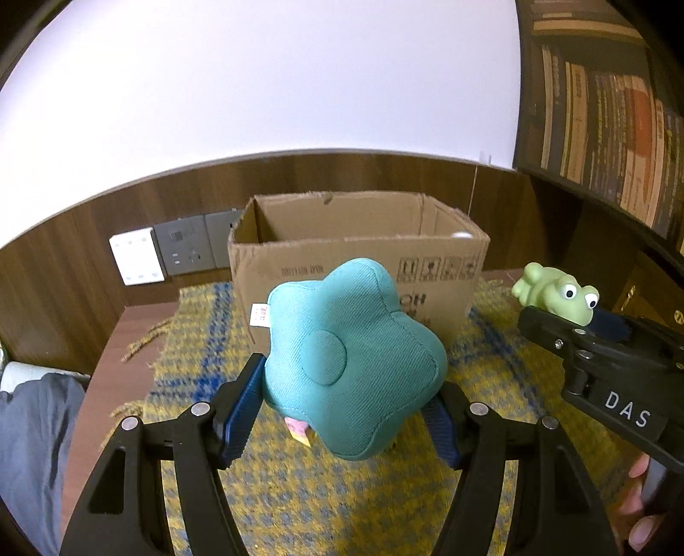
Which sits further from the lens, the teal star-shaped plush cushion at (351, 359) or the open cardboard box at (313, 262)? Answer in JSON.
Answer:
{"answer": "open cardboard box"}
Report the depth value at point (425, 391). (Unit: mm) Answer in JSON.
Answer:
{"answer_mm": 76}
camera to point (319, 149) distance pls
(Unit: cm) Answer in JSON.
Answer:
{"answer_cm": 32.6}
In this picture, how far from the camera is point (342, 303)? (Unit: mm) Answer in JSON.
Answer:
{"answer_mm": 89}
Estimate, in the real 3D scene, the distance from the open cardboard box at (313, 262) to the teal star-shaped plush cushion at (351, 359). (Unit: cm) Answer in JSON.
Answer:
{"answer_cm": 12.6}
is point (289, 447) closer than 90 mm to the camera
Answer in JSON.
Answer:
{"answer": false}
